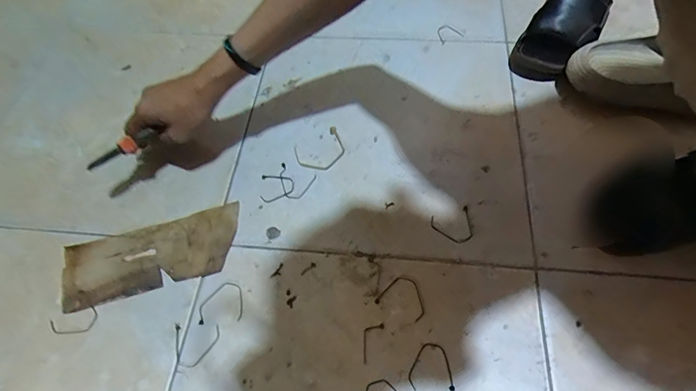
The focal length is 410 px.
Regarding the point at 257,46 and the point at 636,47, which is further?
the point at 636,47

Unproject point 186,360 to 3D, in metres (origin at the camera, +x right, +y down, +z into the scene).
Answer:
(-0.178, 0.183, 0.451)

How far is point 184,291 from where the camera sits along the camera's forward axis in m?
0.494

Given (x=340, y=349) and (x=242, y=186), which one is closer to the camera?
(x=340, y=349)

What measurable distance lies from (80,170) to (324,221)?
0.383 meters

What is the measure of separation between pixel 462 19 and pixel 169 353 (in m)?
0.691

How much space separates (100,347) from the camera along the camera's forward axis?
1.517 feet

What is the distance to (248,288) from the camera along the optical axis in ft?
1.614

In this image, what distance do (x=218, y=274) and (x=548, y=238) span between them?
40.7 centimetres

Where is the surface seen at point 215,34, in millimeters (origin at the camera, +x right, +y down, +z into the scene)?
(-251, -305, 774)

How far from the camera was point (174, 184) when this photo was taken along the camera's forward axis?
580mm

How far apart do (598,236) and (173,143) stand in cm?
55.2

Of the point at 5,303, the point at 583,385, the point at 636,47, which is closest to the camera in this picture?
the point at 583,385

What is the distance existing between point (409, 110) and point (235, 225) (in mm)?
306

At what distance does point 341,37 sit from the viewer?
70.7cm

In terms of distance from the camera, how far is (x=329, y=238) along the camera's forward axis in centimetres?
51.8

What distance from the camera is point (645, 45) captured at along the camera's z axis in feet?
1.972

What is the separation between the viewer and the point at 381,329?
0.456 m

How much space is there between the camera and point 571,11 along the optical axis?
640mm

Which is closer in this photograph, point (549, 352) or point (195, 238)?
point (549, 352)

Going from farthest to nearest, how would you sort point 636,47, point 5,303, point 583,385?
1. point 636,47
2. point 5,303
3. point 583,385

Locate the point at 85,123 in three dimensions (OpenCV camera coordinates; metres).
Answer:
(-0.415, -0.114, 0.646)

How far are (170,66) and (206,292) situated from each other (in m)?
0.506
